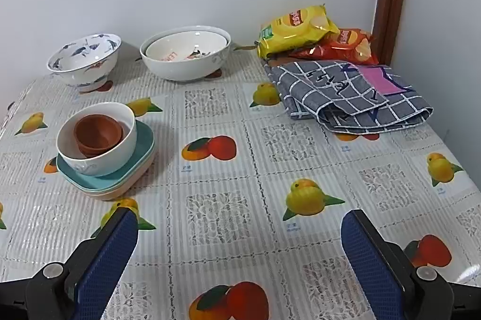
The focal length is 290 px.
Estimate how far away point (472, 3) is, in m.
0.409
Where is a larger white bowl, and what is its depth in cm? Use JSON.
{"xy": [185, 64], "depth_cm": 53.3}
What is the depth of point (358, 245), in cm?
9.7
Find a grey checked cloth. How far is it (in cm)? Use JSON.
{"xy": [351, 99], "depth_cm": 49.9}
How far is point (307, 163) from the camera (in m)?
0.424
